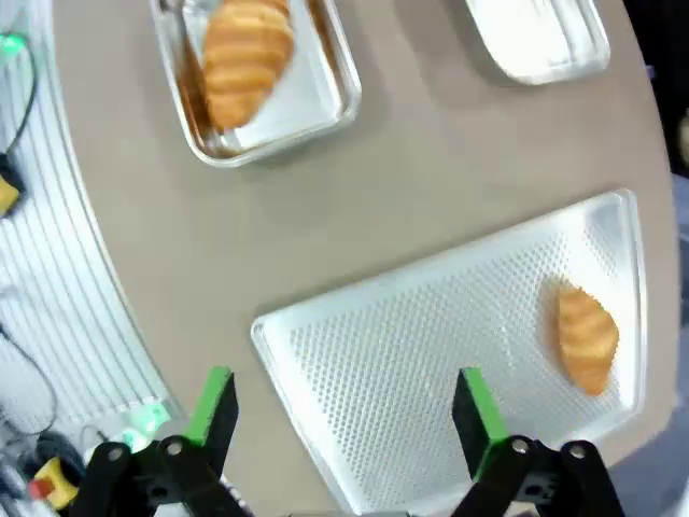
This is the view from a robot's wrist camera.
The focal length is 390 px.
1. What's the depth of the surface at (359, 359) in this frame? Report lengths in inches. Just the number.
14.1
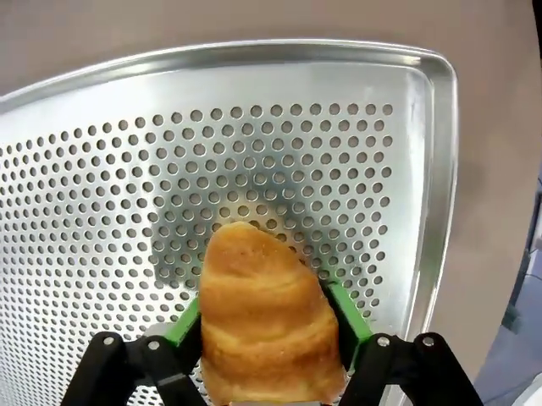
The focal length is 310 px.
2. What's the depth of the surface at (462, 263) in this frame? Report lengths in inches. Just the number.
5.9
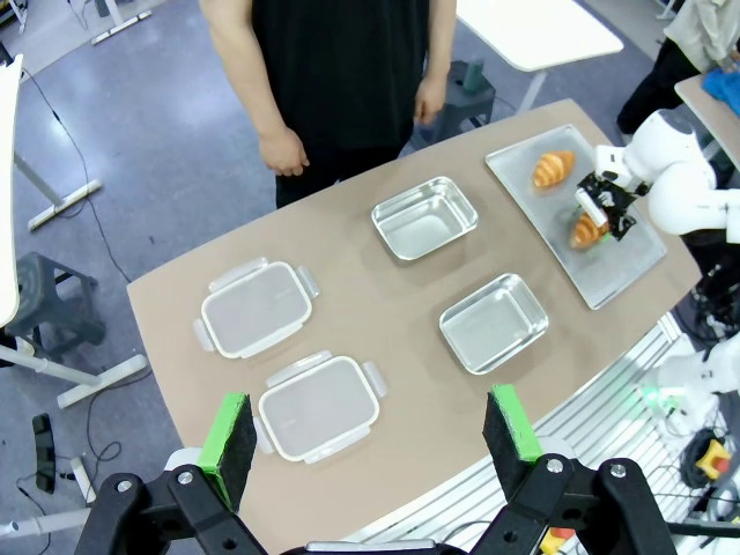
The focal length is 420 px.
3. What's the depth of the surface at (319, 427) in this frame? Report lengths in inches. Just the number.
26.7
